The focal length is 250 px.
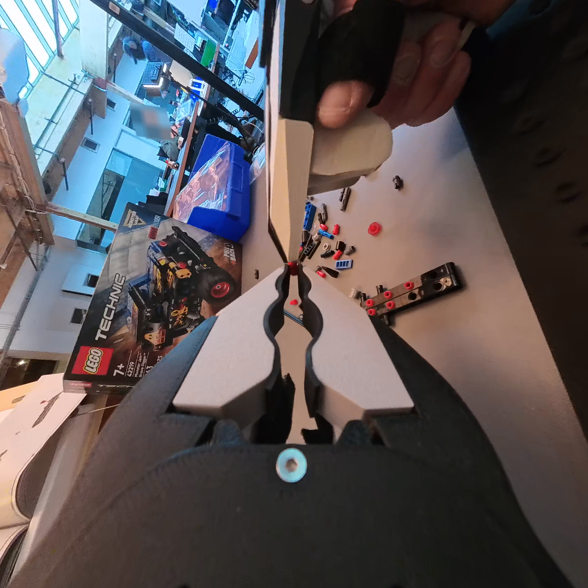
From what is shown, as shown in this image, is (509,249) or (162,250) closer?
(509,249)

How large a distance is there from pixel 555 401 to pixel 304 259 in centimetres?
22.7

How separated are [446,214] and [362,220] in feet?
0.25

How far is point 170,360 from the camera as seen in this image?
7.7 centimetres

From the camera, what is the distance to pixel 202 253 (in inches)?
16.31

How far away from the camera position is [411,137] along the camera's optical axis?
0.20 metres

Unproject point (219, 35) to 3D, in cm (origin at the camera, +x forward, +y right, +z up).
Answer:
(450.0, -136.6, 472.3)

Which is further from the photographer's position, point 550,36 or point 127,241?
point 127,241

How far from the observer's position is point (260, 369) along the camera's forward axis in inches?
2.90

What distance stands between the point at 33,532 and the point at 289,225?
381 mm

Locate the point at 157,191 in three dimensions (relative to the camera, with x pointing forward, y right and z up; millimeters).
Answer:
(4520, -2500, 1877)

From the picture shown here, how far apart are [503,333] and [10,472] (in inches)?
17.85

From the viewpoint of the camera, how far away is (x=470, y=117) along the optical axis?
15.0 cm

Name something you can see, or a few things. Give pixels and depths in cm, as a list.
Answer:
- whole black beam (410, 294): 16.5 cm
- small red pin (292, 268): 13.4 cm

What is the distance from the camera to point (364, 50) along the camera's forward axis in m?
0.09

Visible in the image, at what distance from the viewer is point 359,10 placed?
8.8 cm

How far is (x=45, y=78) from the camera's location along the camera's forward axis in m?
4.96

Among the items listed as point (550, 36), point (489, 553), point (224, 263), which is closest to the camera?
point (489, 553)
